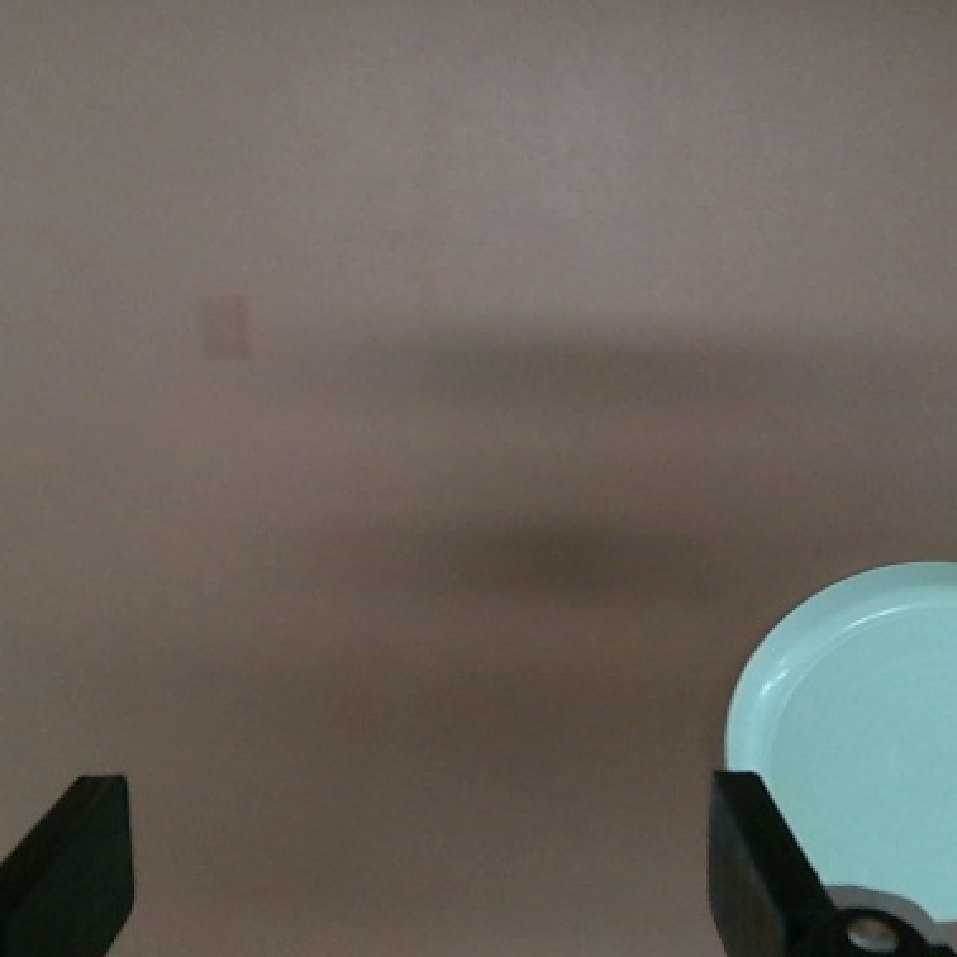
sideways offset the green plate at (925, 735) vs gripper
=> Right by 20.4 cm.
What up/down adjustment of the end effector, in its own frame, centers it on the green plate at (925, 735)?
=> Down by 9.7 cm.
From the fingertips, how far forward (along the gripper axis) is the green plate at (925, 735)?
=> 25.5 cm.
